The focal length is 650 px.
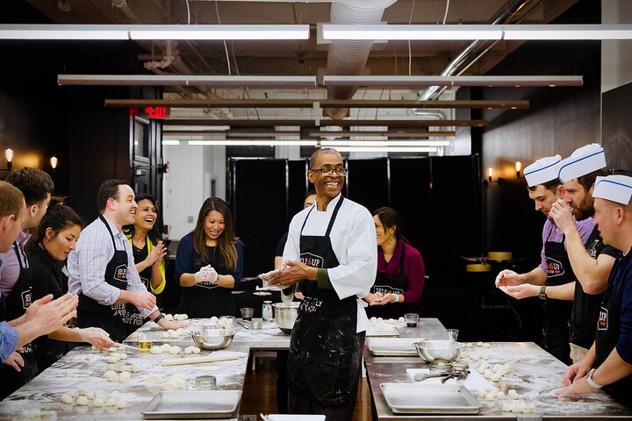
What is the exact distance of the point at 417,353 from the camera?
321 cm

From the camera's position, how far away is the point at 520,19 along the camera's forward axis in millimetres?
7715

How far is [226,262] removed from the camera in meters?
4.65

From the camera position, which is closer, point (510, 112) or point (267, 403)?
point (267, 403)

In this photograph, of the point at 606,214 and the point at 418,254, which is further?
the point at 418,254

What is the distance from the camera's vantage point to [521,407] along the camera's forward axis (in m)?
2.33

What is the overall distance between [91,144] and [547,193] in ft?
23.1

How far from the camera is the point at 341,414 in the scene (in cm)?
297

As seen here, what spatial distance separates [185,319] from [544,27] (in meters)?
3.14

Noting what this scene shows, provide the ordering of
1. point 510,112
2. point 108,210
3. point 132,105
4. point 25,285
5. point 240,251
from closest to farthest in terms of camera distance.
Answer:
point 25,285, point 108,210, point 240,251, point 132,105, point 510,112

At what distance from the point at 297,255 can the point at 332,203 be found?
332 millimetres

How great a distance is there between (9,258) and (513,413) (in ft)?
7.19

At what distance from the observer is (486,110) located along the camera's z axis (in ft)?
37.0

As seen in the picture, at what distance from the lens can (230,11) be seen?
335 inches

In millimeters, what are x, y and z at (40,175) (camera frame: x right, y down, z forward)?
(-1331, -168, 3164)

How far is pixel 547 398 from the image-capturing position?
250 centimetres

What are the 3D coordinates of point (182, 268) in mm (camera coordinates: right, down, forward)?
(-953, 416, 4660)

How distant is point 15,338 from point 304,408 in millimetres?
1339

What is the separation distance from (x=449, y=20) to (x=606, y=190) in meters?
6.57

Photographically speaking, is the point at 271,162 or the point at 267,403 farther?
the point at 271,162

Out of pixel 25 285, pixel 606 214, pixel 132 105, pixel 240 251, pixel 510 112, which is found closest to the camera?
pixel 606 214

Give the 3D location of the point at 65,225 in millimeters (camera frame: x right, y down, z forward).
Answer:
(-1335, 82, 3486)

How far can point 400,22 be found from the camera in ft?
28.3
